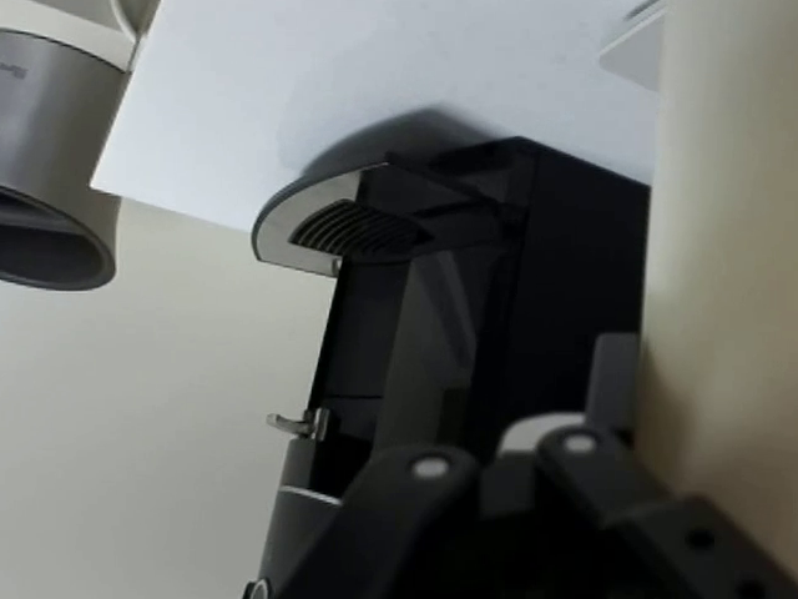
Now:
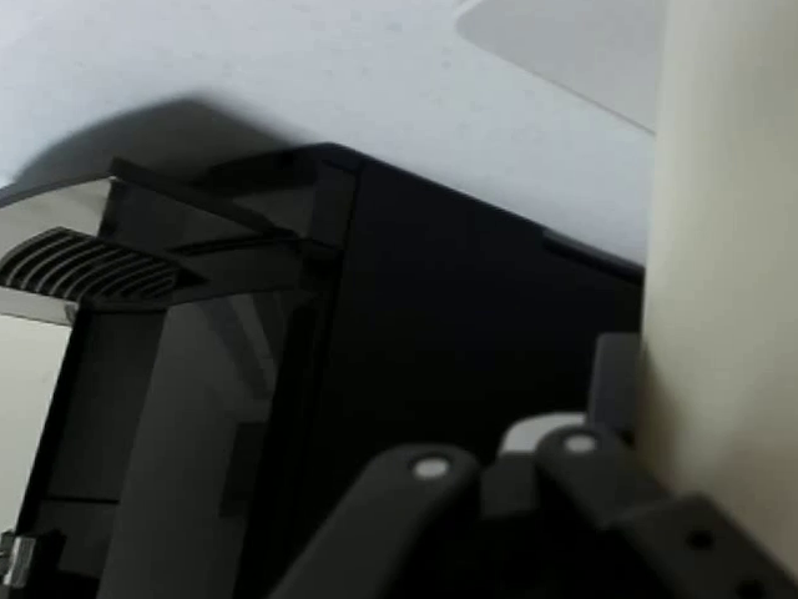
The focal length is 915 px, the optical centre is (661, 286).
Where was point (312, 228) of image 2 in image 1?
[507, 197]
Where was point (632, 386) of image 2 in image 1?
on the gripper
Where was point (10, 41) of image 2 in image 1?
[324, 77]
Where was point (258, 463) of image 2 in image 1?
[475, 354]
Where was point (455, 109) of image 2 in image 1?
[603, 110]
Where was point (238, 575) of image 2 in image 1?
[464, 425]
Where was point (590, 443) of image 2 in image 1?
on the gripper
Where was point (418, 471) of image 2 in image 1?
on the gripper
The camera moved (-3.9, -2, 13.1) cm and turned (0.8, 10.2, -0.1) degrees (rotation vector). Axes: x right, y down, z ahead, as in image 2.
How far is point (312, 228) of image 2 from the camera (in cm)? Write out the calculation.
Same point in image 1: (507, 197)
Lens distortion: small
Without the rotation = (507, 197) rotated by (-0.8, -10.2, 0.1) degrees = (333, 206)
Parallax in y = 206 - 228 = -22 px
Pixels from centre = 206 - 286 = -80 px
Depth = (focal length · move down - pixels from centre · move ahead) / parallax = (915 · (-2) - (-80) · 13.1) / (-22) = (-1830 - (-1048)) / (-22) = -782 / (-22) = 35.5 cm
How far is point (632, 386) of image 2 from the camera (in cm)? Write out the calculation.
Same point in image 1: it moves with the camera, so can't triangulate
Depth ≈ 14.2 cm
